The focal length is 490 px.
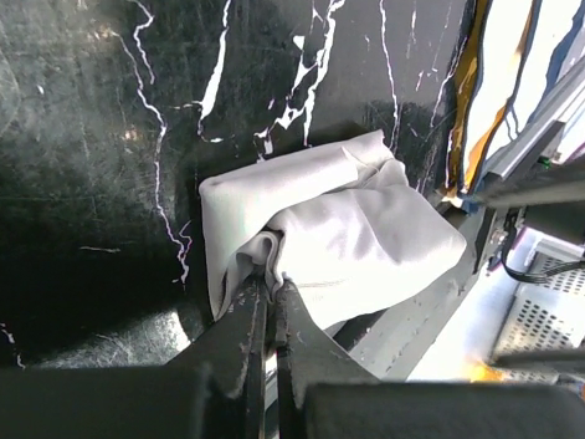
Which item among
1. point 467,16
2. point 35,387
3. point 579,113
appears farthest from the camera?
point 579,113

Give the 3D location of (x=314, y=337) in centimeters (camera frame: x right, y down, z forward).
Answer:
(0.4, 2.3, 9.6)

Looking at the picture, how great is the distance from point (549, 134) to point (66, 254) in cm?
47.8

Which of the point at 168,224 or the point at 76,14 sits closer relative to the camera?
the point at 76,14

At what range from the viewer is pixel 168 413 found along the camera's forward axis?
40 millimetres

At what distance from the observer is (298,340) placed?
9.2cm

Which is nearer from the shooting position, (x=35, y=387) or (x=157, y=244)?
(x=35, y=387)

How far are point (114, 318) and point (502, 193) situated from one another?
13.1 cm

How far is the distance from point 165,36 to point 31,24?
0.027m

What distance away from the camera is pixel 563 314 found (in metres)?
0.768

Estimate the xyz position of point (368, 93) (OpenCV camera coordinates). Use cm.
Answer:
(2.7, -4.4, 17.2)

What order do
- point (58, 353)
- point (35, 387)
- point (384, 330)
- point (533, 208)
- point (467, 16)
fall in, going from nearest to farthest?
point (35, 387), point (58, 353), point (467, 16), point (384, 330), point (533, 208)

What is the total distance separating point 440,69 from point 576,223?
270 mm

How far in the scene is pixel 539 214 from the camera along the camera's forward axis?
43.0 centimetres

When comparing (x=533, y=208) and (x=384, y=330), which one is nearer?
(x=384, y=330)

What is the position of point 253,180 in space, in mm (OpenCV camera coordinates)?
(-10, -10, 126)

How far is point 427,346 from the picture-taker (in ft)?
1.286

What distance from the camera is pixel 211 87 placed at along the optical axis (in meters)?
0.112

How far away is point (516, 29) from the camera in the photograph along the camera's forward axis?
26.6cm

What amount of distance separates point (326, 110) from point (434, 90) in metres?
0.087

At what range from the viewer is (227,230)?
0.123 metres

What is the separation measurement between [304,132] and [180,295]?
61 mm

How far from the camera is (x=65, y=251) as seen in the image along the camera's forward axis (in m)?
0.096
